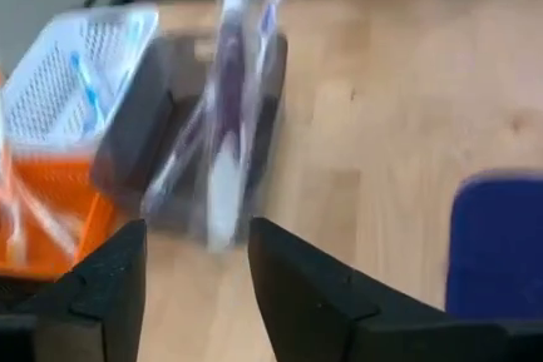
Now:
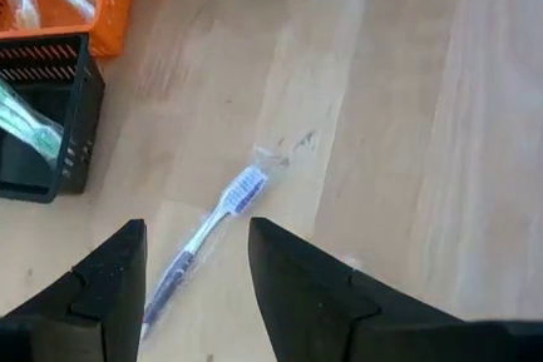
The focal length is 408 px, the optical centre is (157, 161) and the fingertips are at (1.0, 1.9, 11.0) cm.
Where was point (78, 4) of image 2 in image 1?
[61, 243]
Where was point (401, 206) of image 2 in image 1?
out of view
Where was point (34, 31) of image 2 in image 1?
[21, 269]
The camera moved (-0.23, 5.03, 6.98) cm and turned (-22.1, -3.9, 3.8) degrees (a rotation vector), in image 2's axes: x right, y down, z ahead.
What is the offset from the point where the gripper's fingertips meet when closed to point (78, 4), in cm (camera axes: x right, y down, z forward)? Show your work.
In image 1: (61, 243)
Lens distortion: small
With the camera's turn undone = (61, 243) rotated by (22.1, 3.9, -3.8) degrees = (91, 89)
Shift in y = 89 - 4 = 85 px
Pixels from centre = 89 - 161 = -72 px
Depth = (focal length · move down - pixels from centre · move ahead) / shift = (408 · 5.03 - (-72) · 6.98) / 85 = (2052.24 - (-502.56)) / 85 = 2554.8 / 85 = 30.1 cm
Right of the camera ≈ -5.9 cm
Down from the camera ≈ -11.7 cm
From the fingertips = (right, down, depth) - fingertips = (-5.9, -11.7, 30.1) - (1.0, 1.9, 11.0) = (-6.9, -13.6, 19.1) cm
Is that point where the fingertips would close? no
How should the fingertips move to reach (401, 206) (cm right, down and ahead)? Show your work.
In image 1: out of view, so can't triangulate
Depth ≈ 21.3 cm
Right of the camera ≈ 12.9 cm
Down from the camera ≈ 2.3 cm
From the fingertips = (right, down, depth) - fingertips = (12.9, 2.3, 21.3) - (1.0, 1.9, 11.0) = (11.9, 0.4, 10.3) cm
Is that point where the fingertips would close? no
